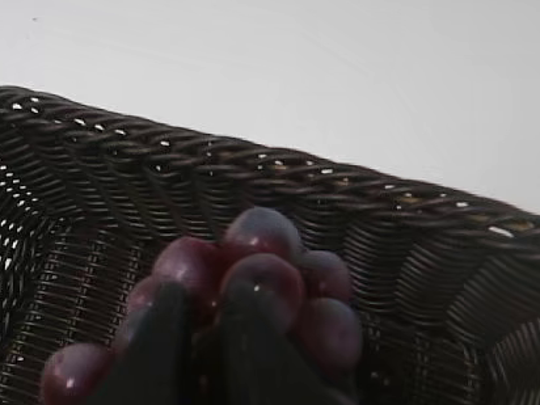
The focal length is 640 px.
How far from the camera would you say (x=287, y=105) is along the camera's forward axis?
0.347 metres

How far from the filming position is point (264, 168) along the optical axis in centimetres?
25.5

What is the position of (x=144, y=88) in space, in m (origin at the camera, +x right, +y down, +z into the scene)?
(-0.074, -0.068, 0.376)

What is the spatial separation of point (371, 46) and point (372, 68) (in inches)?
0.52

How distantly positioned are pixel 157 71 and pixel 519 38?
19.3cm

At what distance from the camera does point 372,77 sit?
1.107 feet

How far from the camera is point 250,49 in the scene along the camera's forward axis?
36.4 centimetres

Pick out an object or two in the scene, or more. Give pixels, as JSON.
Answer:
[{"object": "grape", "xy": [265, 282]}]

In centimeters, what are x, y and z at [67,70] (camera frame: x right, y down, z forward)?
(-12.7, -8.3, 39.5)

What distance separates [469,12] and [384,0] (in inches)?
1.72

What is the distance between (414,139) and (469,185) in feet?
0.113

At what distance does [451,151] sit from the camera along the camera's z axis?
1.032 ft

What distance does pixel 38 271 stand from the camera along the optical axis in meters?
0.331

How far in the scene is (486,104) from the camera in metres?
0.316

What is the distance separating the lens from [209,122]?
358 mm

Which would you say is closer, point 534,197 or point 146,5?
point 534,197
